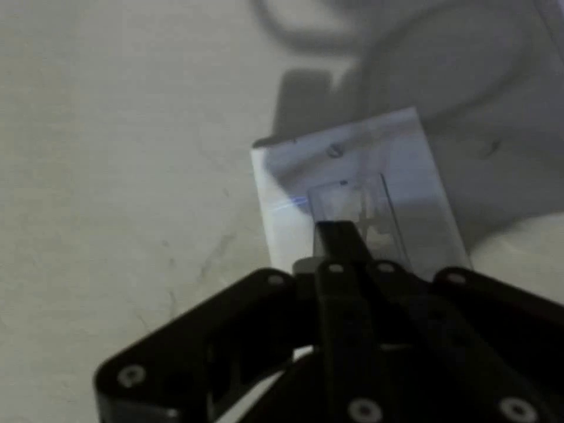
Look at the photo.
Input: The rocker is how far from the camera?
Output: around 19.9 centimeters
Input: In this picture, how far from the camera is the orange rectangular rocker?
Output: not visible
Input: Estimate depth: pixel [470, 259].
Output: around 18.9 centimeters
